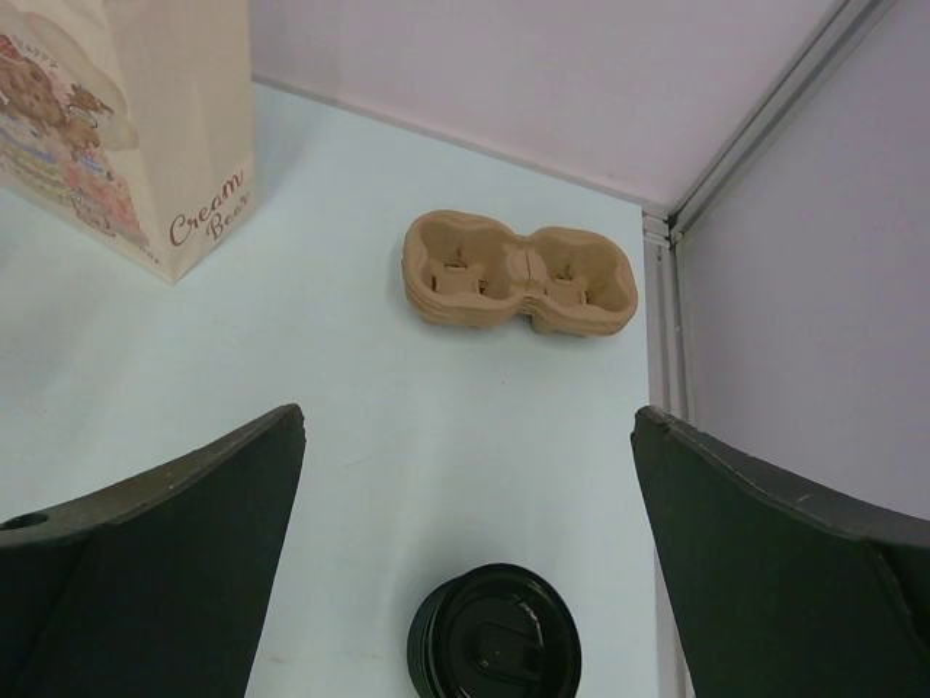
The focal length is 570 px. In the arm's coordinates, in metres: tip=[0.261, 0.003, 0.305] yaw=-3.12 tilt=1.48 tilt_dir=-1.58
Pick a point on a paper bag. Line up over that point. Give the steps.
Paper bag: pixel (127, 117)
Going straight down, the gripper lands at: (361, 608)
Error right in the image ≈ -0.182 m
Error up in the image ≈ 0.239 m
Image right, in the arm's axes = (cos(yaw), sin(yaw)) = (cos(-3.12), sin(-3.12)) = (-1.000, -0.022)
Image up, in the arm's axes = (-sin(yaw), cos(yaw)) = (0.022, -1.000)
Move = error right × image right + error up × image up = -0.182 × (-1.000, -0.022) + 0.239 × (0.022, -1.000) = (0.187, -0.235) m
Target = tip + move = (0.261, 0.003) + (0.187, -0.235) = (0.448, -0.232) m
Distance to move = √(0.187² + (-0.235)²) = 0.300 m
Lined up already (within 0.02 m)? 0.300 ≥ 0.02, so no
